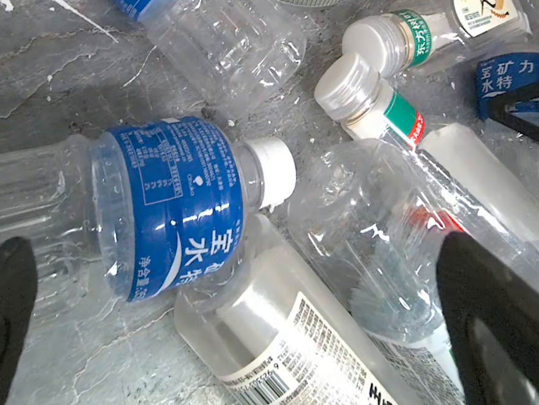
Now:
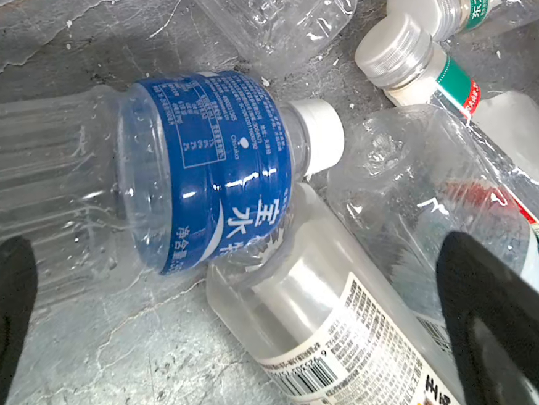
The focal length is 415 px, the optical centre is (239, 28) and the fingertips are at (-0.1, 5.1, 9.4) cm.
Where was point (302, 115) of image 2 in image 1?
[257, 153]
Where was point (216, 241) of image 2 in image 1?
[176, 269]
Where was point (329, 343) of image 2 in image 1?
[281, 356]
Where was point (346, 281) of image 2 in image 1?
[296, 299]
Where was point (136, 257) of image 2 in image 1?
[106, 286]
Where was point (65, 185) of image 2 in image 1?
[44, 224]
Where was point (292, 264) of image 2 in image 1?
[246, 287]
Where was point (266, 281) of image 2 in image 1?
[226, 304]
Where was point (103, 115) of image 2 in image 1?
[76, 162]
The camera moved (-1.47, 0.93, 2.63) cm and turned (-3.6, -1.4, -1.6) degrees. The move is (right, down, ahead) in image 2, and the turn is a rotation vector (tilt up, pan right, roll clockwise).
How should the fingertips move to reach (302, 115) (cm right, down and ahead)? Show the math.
Match in image 1: (257, 153)
Lens distortion: small
With the camera's turn undone = (257, 153) rotated by (3.6, 1.4, 1.6) degrees = (264, 126)
Shift in x = 264 − 302 = -38 px
Pixels from centre = 264 − 239 = 25 px
Depth = (focal length × move right − pixels from centre × move ahead) ÷ shift = (415 × (-1.47) − 25 × 2.63) ÷ (-38) = (-610.05 − 65.75) ÷ (-38) = -675.8 ÷ (-38) = 17.8 cm
Right of the camera ≈ 2.7 cm
Down from the camera ≈ 3.5 cm
Offset = (right, down, depth) − fingertips = (2.7, 3.5, 17.8) − (-0.1, 5.1, 9.4) = (2.8, -1.6, 8.4) cm
Between the fingers? no
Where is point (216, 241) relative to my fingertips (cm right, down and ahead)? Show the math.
Match in image 1: (176, 269)
Lens distortion: small
With the camera's turn undone = (176, 269) rotated by (3.6, 1.4, 1.6) degrees = (182, 233)
Shift in x = 182 − 216 = -34 px
Pixels from centre = 182 − 239 = -57 px
Depth = (focal length × move right − pixels from centre × move ahead) ÷ shift = (415 × (-1.47) − (-57) × 2.63) ÷ (-34) = (-610.05 − (-149.91)) ÷ (-34) = -460.14 ÷ (-34) = 13.5 cm
Right of the camera ≈ -0.7 cm
Down from the camera ≈ 6.5 cm
Offset = (right, down, depth) − fingertips = (-0.7, 6.5, 13.5) − (-0.1, 5.1, 9.4) = (-0.6, 1.4, 4.1) cm
Between the fingers? no
